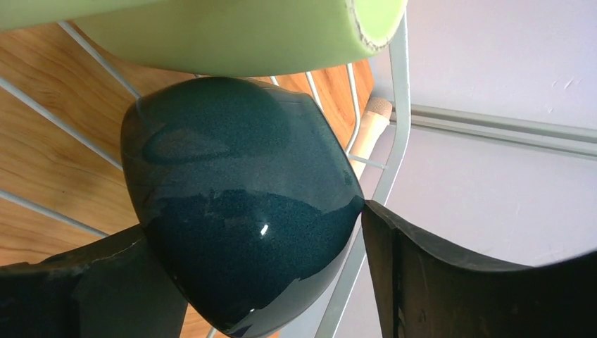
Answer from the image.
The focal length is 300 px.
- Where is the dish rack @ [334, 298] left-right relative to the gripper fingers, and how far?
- 3.0 cm to the right.
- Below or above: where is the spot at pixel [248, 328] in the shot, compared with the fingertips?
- Below.
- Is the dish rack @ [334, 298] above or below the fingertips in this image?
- Below.
